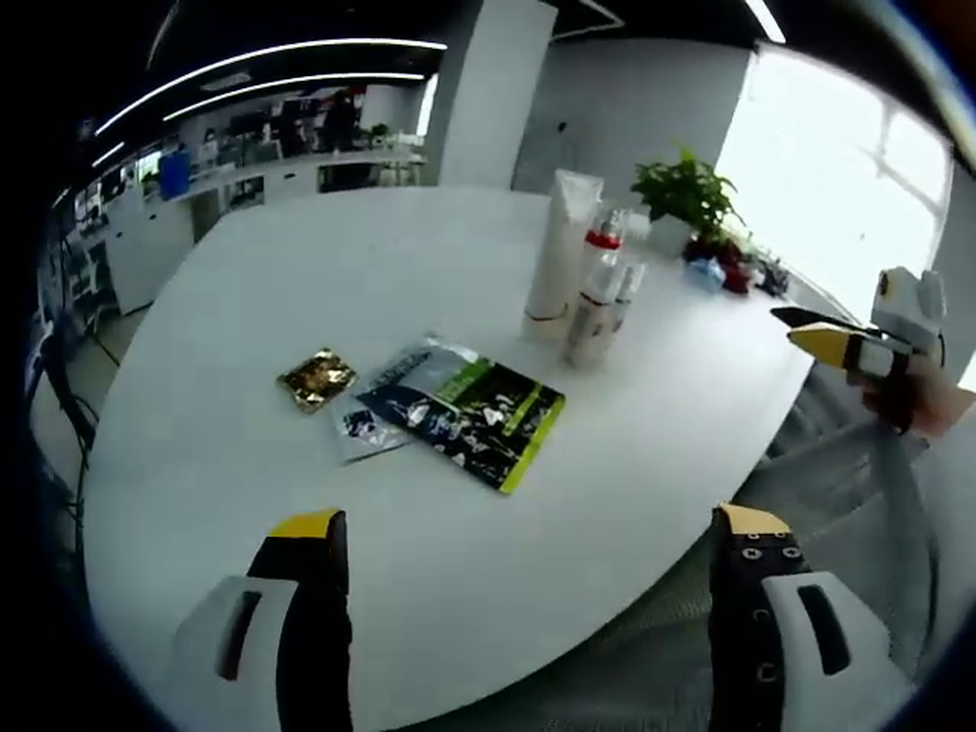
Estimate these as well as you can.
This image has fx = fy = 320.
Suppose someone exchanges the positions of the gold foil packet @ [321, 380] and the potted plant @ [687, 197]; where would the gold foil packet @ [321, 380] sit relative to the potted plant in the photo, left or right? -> Right.
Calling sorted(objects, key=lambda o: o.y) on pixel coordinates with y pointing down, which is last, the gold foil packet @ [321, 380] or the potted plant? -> The gold foil packet.
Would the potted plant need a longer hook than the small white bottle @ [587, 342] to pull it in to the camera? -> Yes.
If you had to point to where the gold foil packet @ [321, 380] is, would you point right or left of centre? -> Left.
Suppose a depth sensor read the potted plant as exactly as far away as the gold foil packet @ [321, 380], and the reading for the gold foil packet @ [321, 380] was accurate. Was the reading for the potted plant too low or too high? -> Too low.
